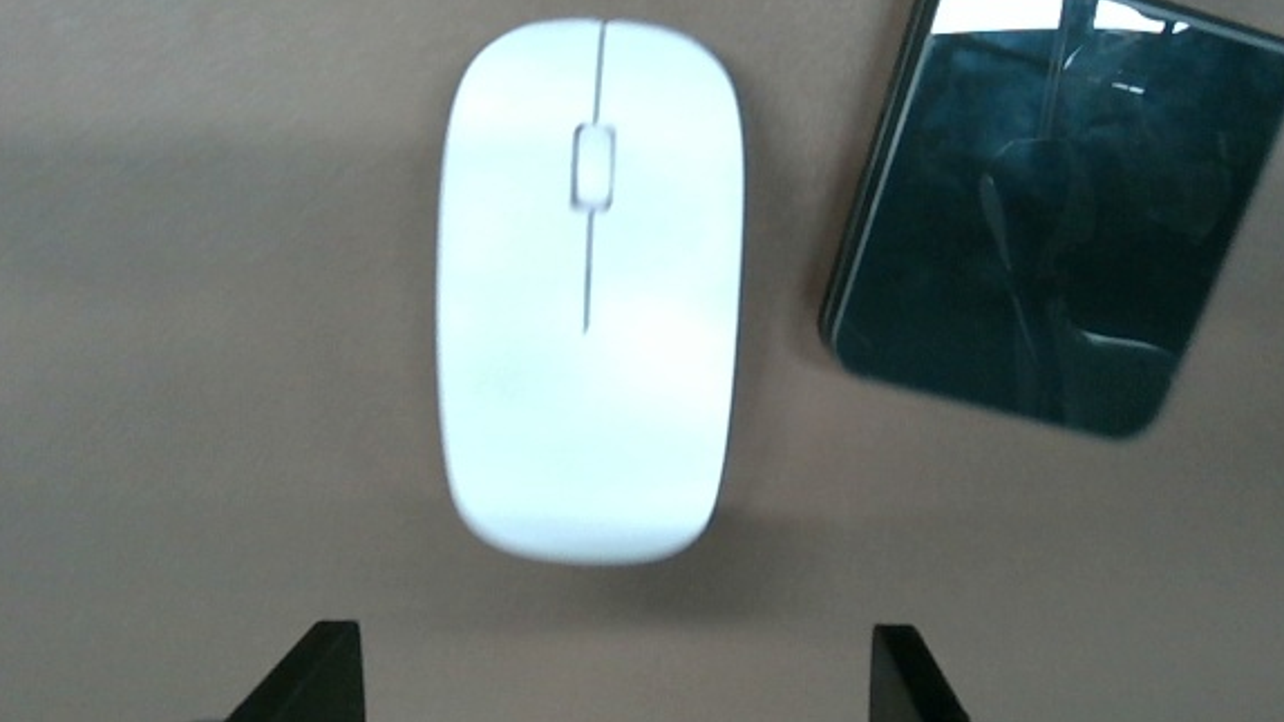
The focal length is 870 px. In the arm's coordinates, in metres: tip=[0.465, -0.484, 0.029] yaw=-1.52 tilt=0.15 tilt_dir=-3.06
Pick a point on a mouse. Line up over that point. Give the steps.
Mouse: at (591, 159)
Going straight down, the gripper lands at: (625, 582)
Gap right in the image ≈ -0.001 m
Gap up in the image ≈ 0.095 m
Image right, in the arm's axes = (cos(yaw), sin(yaw)) = (cos(-1.52), sin(-1.52)) = (0.051, -0.999)
Image up, in the arm's axes = (-sin(yaw), cos(yaw)) = (0.999, 0.051)
Move = gap right × image right + gap up × image up = -0.001 × (0.051, -0.999) + 0.095 × (0.999, 0.051) = (0.095, 0.006) m
New position = tip + move = (0.465, -0.484) + (0.095, 0.006) = (0.560, -0.478) m
Distance to move = √(0.095² + 0.006²) = 0.095 m
Lined up to begin with (within 0.02 m)? 0.095 ≥ 0.02, so no
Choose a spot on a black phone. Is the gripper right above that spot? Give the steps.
Black phone: at (1074, 137)
Going straight down, the gripper lands at: (625, 582)
Gap right in the image ≈ 0.088 m
Gap up in the image ≈ 0.097 m
Image right, in the arm's axes = (cos(yaw), sin(yaw)) = (cos(-1.52), sin(-1.52)) = (0.051, -0.999)
Image up, in the arm's axes = (-sin(yaw), cos(yaw)) = (0.999, 0.051)
Move = gap right × image right + gap up × image up = 0.088 × (0.051, -0.999) + 0.097 × (0.999, 0.051) = (0.101, -0.083) m
New position = tip + move = (0.465, -0.484) + (0.101, -0.083) = (0.566, -0.567) m
Distance to move = √(0.101² + (-0.083)²) = 0.131 m
Lined up (within 0.02 m)? 0.131 ≥ 0.02, so no
